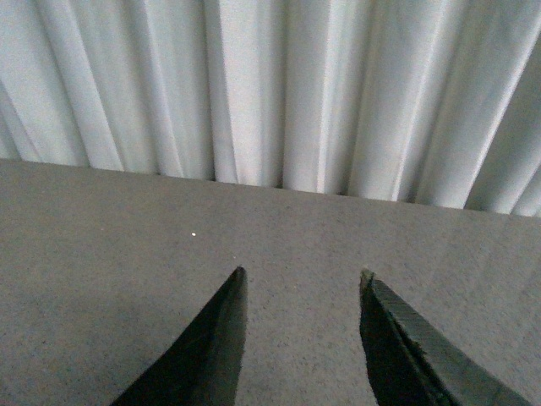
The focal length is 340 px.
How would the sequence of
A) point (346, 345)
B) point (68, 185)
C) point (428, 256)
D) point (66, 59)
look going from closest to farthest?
point (346, 345)
point (428, 256)
point (66, 59)
point (68, 185)

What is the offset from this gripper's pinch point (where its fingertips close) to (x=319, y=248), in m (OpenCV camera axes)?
(0.069, 0.042, 0.430)

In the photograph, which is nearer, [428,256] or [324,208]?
[428,256]

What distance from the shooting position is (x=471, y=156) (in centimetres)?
55.6

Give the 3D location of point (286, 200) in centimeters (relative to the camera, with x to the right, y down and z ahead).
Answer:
(3.3, -1.5, 66.0)

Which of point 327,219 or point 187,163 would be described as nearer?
point 327,219

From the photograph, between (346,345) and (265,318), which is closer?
(346,345)

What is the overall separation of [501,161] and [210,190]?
1.746 ft

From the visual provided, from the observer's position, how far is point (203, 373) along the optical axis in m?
0.06

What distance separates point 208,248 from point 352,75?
0.37 metres

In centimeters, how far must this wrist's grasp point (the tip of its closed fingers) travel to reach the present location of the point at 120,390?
32.5

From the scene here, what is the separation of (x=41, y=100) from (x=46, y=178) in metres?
0.16

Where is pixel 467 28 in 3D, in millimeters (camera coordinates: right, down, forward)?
(283, -257, 479)

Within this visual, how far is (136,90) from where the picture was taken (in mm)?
614

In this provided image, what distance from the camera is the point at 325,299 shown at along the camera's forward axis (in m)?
0.44

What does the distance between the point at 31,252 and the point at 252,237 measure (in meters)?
0.34

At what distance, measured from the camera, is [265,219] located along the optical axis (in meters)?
0.60

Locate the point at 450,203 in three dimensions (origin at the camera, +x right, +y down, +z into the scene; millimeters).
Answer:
(336, -9, 627)

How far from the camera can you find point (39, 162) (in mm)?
767

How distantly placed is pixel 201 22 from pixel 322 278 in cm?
43.2

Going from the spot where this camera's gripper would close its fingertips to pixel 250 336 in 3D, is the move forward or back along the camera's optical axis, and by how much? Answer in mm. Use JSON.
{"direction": "forward", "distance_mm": 291}

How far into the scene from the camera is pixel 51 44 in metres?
0.57

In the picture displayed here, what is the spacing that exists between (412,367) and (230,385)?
0.04m

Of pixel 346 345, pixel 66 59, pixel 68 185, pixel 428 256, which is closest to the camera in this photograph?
pixel 346 345

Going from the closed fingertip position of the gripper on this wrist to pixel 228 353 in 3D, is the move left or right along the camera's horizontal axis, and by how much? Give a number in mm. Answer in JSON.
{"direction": "left", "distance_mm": 18}

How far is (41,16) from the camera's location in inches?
21.56

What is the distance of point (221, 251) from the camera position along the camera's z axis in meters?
0.52
